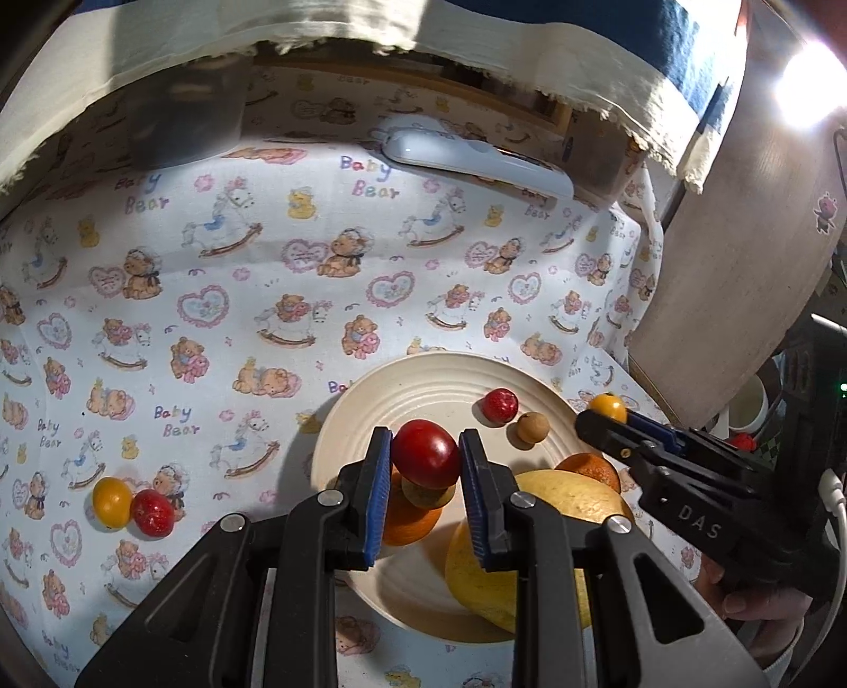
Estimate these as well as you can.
Toward the large yellow fruit located at x=577, y=495, the bear-print cloth located at x=189, y=316 must move in the image in this vertical direction: down.
The side of the image the large yellow fruit located at x=577, y=495 must move toward to reach the cream plate located at x=439, y=388 is the left.
From the cream plate located at x=439, y=388, the spot where the bear-print cloth located at x=189, y=316 is lies, in the camera's frame, 16.2 centimeters to the left, 4.8 centimeters up and 6.4 centimeters back.
In the frame, the bear-print cloth located at x=189, y=316 relative to the small red fruit located at x=498, y=405 is on the left.
